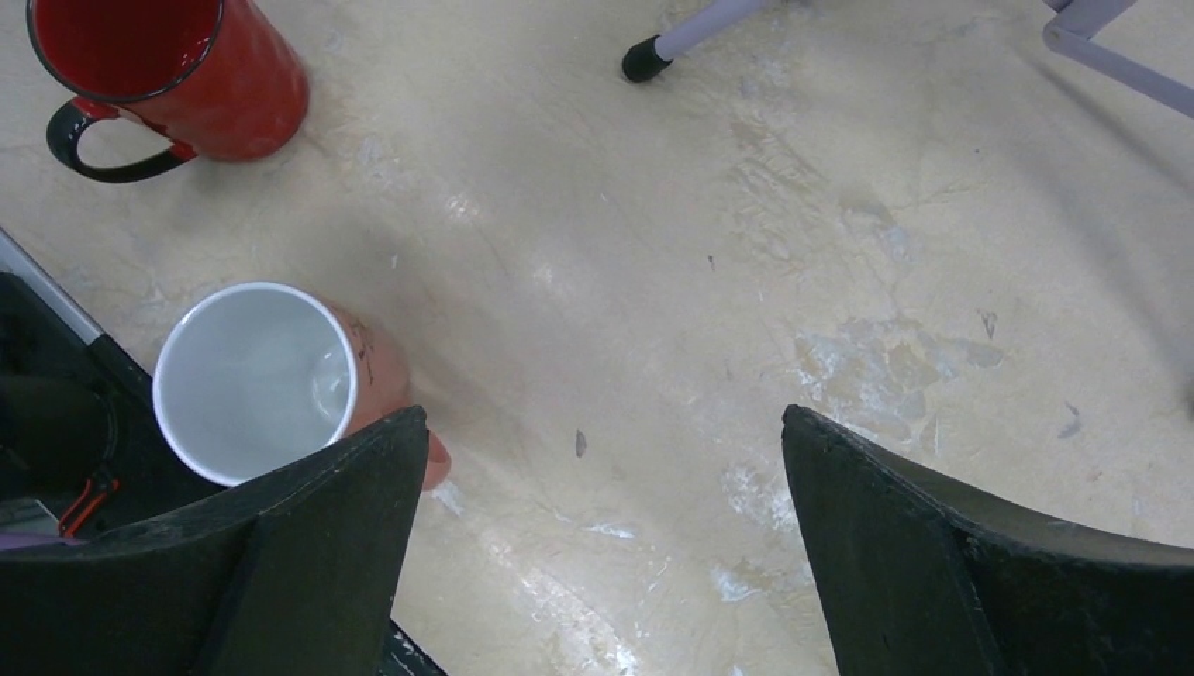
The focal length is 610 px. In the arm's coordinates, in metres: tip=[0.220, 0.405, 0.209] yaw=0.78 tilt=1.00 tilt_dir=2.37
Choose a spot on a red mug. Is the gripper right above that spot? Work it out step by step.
Red mug: at (168, 48)
Spot straight below the gripper: (610, 458)
Gap right in the image ≈ -0.228 m
Gap up in the image ≈ 0.207 m
Image right, in the arm's axes = (cos(yaw), sin(yaw)) = (cos(0.78), sin(0.78)) = (0.711, 0.703)
Image up, in the arm's axes = (-sin(yaw), cos(yaw)) = (-0.703, 0.711)
Move = gap right · image right + gap up · image up = -0.228 · (0.711, 0.703) + 0.207 · (-0.703, 0.711) = (-0.308, -0.013) m
New position = tip + move = (0.220, 0.405) + (-0.308, -0.013) = (-0.088, 0.392) m
Distance to move = √((-0.308)² + (-0.013)²) = 0.308 m
Lined up (within 0.02 m)? 0.308 ≥ 0.02, so no
